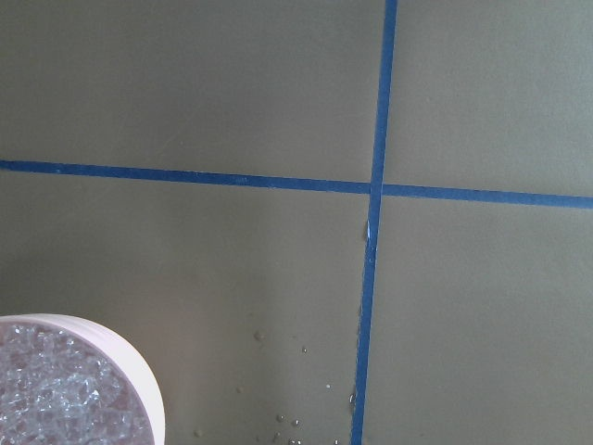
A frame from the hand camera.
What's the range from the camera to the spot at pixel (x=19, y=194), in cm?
39.5 cm.
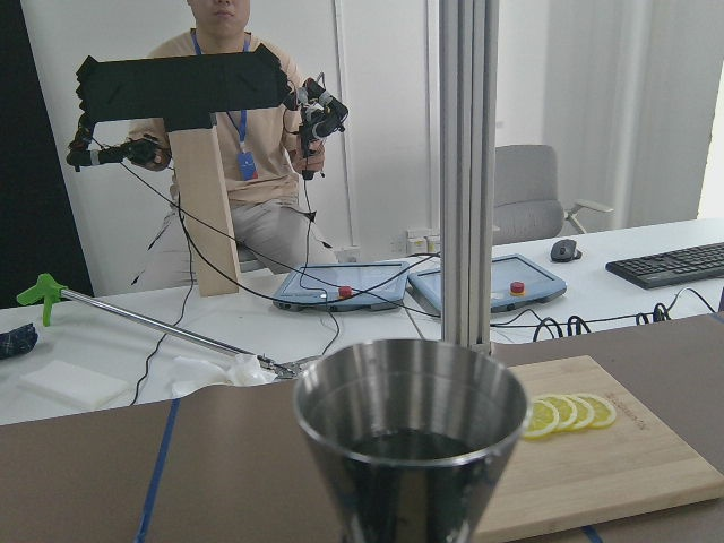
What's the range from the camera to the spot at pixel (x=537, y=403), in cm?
59.1 cm.
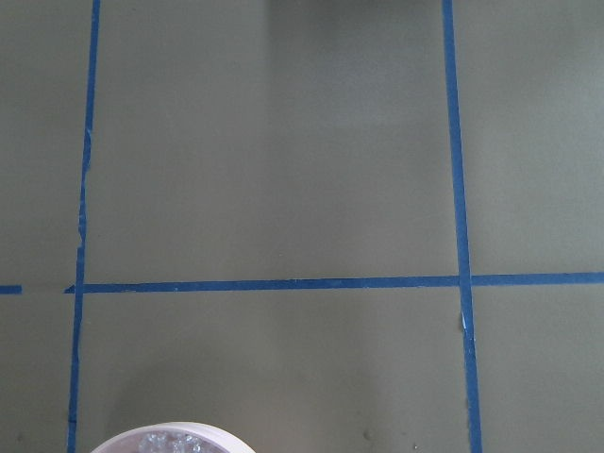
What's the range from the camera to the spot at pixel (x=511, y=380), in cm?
39.5 cm.
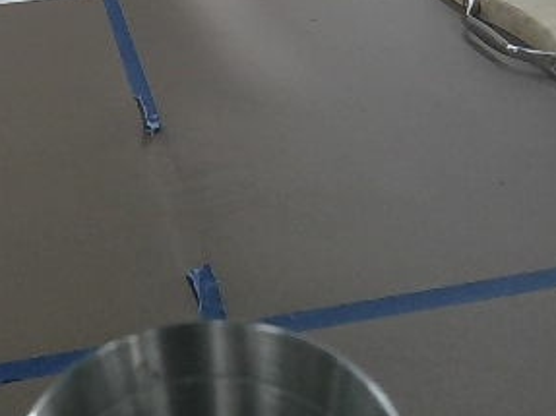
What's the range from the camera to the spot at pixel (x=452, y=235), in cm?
35.9 cm.
